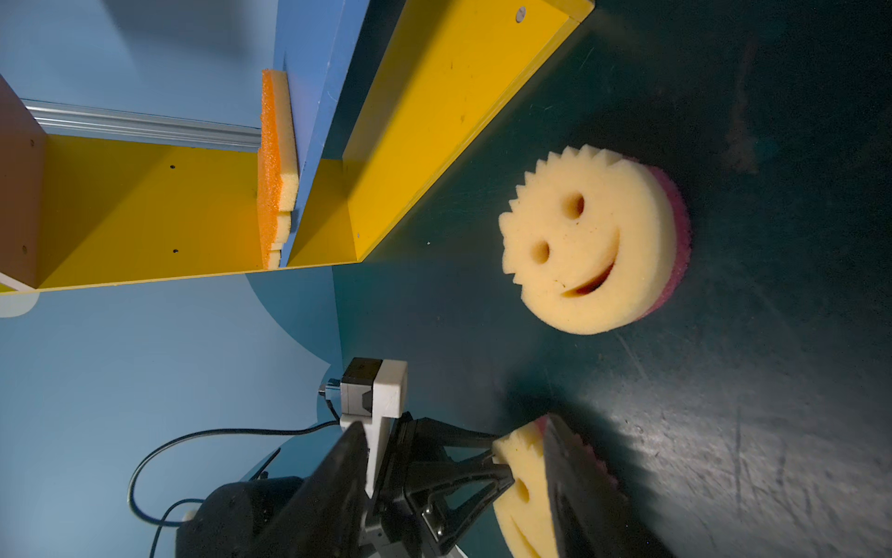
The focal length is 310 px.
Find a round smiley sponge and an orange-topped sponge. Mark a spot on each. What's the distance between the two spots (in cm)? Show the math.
Round smiley sponge: pixel (596, 223), depth ≈ 16.8 cm
Orange-topped sponge: pixel (277, 156), depth ≈ 28.6 cm
Offset across the image ≈ 24.7 cm
Depth offset = 28.6 − 16.8 = 11.8 cm
Total distance = √(offset across the image² + depth offset²) = √(24.7² + 11.8²) = 27.4 cm
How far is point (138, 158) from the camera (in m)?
0.46
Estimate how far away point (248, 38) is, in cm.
52.4
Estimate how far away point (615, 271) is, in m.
0.16
